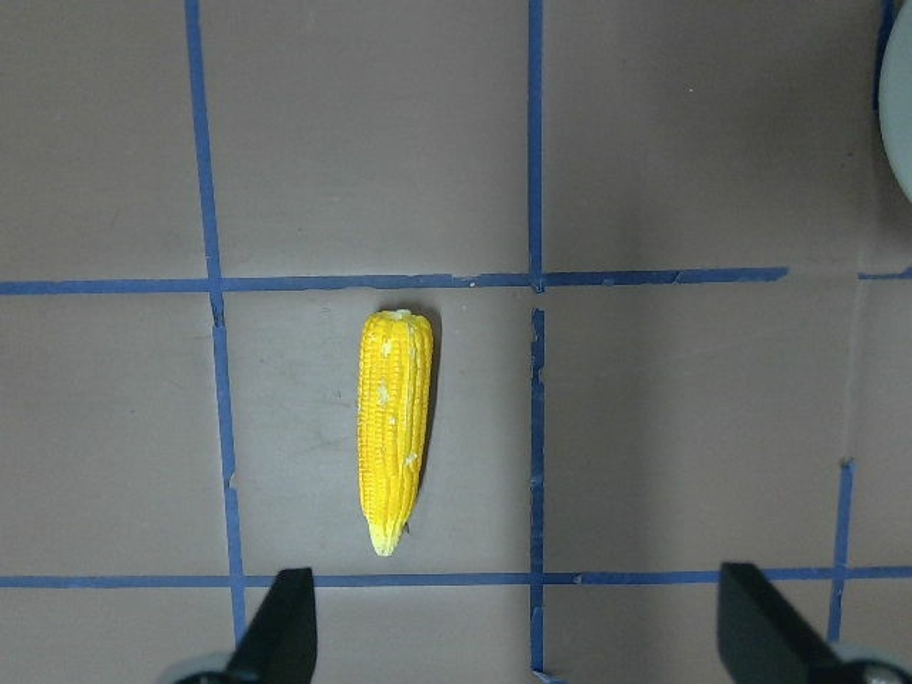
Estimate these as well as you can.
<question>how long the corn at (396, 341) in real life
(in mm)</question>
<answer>~188 mm</answer>
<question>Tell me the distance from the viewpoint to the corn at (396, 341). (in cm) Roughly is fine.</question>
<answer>~46 cm</answer>
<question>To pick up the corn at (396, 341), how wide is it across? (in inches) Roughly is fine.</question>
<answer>~2 in</answer>
